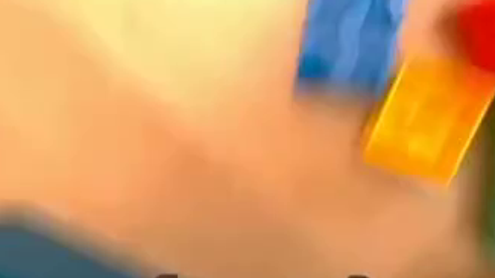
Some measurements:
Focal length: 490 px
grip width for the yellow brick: 3.1 centimetres
